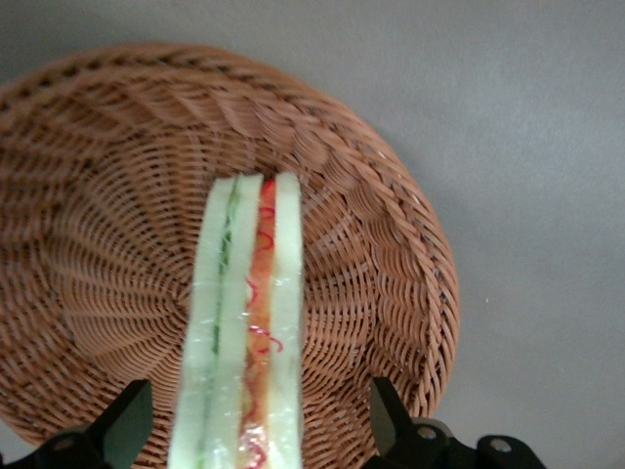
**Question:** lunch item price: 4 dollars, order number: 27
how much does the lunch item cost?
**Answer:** 4 dollars

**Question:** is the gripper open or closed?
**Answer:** it's open, with its two fingers spread wide apart.

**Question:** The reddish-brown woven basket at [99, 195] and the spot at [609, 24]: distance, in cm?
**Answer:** approx 29.2 centimetres

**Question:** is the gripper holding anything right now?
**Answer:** no, there's nothing gripped between its two black fingers.

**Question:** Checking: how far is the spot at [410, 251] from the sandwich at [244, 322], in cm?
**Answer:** I'd say 8.8 centimetres.

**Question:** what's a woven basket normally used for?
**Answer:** it's normally used for holding or carrying things like food or household items.

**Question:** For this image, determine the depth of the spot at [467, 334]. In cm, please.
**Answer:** I'd estimate 26.1 centimetres.

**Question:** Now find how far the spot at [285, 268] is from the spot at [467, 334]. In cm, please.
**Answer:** That's roughly 15.5 centimetres.

